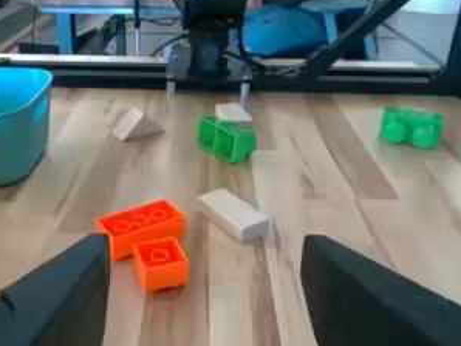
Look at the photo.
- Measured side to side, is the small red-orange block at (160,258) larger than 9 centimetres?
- no
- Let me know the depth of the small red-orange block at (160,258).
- 35.8 centimetres
